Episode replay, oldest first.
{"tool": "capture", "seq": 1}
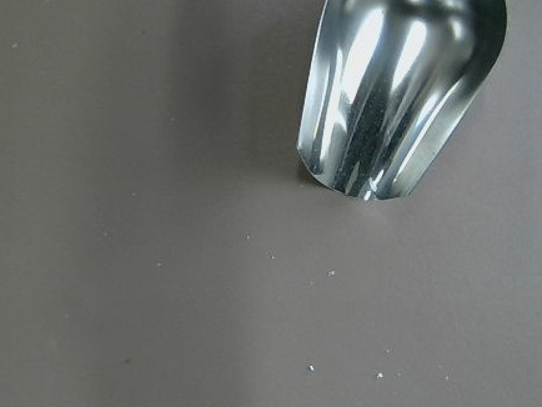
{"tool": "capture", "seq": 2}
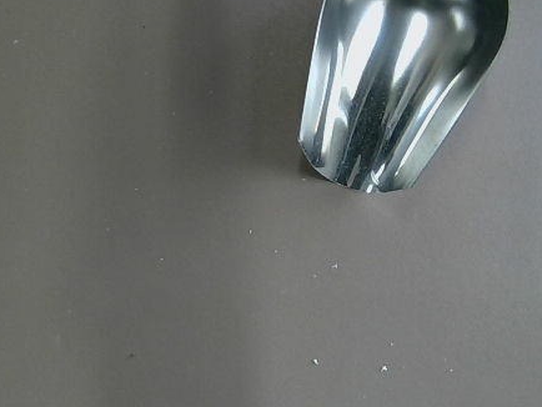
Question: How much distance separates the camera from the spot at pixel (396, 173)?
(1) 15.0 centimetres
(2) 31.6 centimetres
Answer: 2

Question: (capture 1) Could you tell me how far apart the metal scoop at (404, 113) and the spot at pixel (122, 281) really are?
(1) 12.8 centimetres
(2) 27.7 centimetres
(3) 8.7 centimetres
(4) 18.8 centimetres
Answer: 4

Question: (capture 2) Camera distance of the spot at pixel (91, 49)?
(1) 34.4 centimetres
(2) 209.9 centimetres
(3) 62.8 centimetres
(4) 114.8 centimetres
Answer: 1

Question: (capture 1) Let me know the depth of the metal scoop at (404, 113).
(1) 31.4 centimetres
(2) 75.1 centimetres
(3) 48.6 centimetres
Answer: 1

